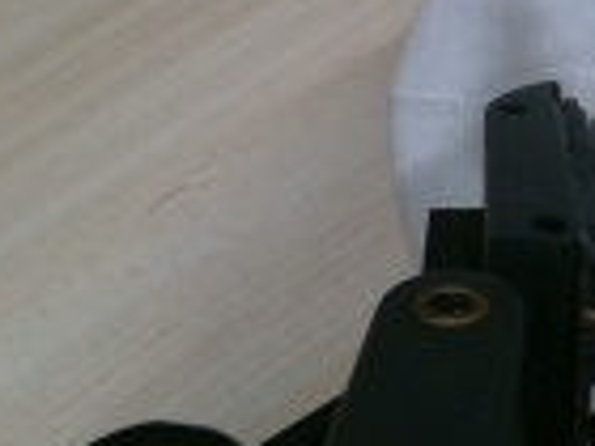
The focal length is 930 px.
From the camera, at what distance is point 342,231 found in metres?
0.182

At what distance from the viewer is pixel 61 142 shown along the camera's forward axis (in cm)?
19.3

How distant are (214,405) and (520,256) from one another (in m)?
0.104

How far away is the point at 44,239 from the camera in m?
0.183

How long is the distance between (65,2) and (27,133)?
0.109ft

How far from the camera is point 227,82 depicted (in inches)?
7.79

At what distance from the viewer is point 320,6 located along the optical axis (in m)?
0.207

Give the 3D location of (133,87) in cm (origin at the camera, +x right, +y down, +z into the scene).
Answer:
(-3.2, -2.8, 19.8)

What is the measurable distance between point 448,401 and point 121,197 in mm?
134

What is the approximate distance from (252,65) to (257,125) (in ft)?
0.049

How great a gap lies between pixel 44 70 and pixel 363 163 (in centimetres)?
6.8

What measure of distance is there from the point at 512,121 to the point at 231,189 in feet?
0.333

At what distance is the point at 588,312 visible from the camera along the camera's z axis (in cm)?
7.5

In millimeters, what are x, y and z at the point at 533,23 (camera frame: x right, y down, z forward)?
(28, -24, 106)

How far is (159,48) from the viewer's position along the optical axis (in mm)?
202

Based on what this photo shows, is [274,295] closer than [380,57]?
Yes

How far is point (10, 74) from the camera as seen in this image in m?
0.200

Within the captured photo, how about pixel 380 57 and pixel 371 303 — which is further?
pixel 380 57

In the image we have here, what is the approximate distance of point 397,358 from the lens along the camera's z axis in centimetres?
6.5

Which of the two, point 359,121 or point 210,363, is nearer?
point 210,363

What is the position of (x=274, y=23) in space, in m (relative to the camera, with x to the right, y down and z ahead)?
(-0.005, -0.044, 0.204)
